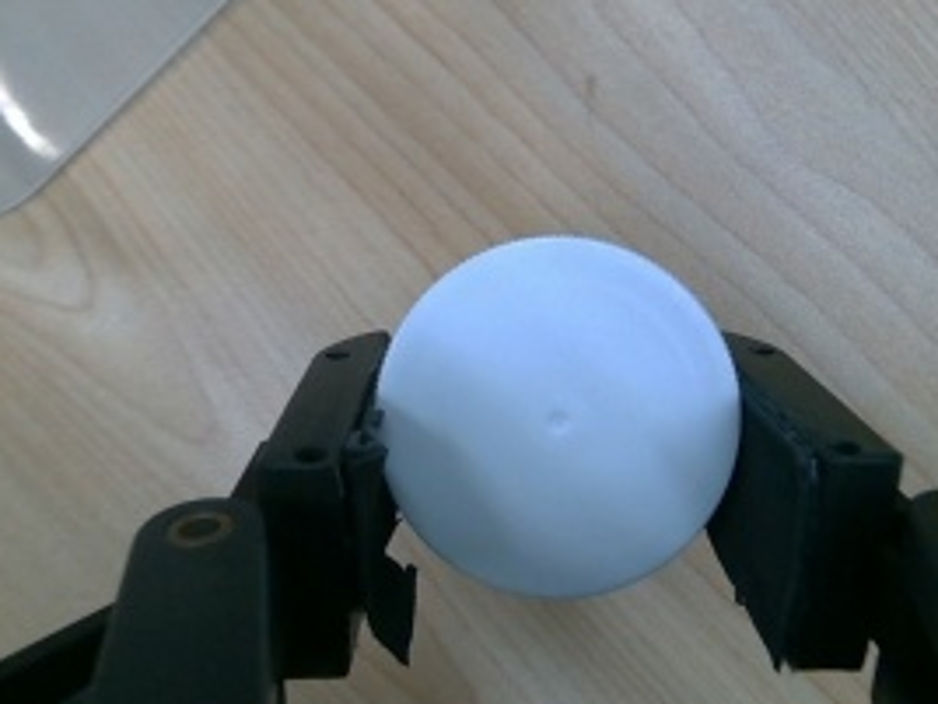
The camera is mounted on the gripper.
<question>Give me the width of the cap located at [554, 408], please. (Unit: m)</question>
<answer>0.039 m.</answer>
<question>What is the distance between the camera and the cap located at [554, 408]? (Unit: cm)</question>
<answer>8.0 cm.</answer>
